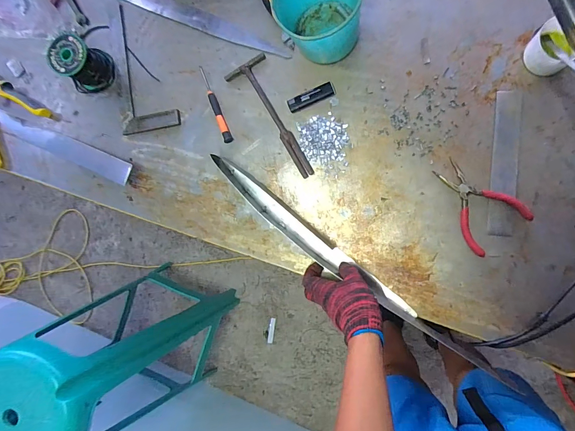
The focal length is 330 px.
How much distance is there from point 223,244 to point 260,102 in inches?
10.07

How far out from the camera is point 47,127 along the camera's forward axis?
69.0 centimetres

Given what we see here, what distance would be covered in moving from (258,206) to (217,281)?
0.945 meters

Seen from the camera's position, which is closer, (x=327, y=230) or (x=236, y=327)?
(x=327, y=230)

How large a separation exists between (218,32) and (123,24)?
190mm

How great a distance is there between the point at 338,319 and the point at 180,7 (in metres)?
0.616

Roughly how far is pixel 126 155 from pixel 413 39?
54.2cm

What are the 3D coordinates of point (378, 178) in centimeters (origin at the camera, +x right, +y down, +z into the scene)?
(15.0, -6.1, 52.6)

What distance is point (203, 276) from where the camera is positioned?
145.3 cm

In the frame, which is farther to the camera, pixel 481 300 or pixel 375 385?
pixel 481 300

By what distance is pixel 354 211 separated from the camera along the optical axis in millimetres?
536

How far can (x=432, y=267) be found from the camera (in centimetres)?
50.2

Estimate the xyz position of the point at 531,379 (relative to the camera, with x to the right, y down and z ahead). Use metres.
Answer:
(0.907, 0.610, 1.124)

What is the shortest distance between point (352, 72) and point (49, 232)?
1.700 meters

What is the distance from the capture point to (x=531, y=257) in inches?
18.36

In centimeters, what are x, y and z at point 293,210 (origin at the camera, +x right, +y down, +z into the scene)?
(1.2, -0.7, 54.7)

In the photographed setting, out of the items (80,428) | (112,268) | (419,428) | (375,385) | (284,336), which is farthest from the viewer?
(112,268)

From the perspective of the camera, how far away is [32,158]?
0.701m

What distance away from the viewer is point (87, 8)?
668 millimetres

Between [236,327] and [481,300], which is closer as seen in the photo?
[481,300]

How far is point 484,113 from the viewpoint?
48.7 centimetres

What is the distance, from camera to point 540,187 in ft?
1.523

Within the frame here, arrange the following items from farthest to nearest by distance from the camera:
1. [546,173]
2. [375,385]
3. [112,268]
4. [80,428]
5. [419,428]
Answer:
[112,268], [80,428], [419,428], [546,173], [375,385]
